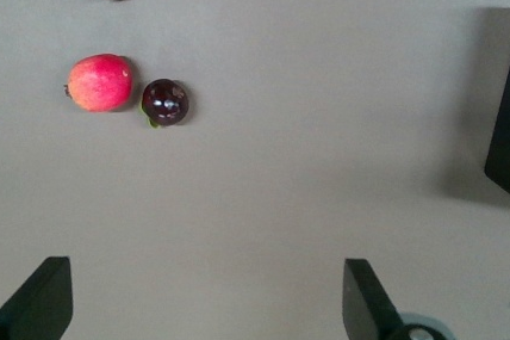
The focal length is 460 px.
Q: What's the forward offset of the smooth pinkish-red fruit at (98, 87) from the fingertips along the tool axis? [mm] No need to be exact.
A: around 409 millimeters
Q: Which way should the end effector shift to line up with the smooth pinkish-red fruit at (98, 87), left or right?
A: left
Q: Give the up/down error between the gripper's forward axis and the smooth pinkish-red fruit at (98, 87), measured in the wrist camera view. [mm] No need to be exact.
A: up by 51 millimeters
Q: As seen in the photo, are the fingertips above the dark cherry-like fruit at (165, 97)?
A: no
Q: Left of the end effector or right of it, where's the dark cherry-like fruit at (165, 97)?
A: left
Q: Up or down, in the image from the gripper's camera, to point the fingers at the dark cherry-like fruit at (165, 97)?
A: up
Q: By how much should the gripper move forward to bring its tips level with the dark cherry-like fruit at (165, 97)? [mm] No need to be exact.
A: around 420 millimeters
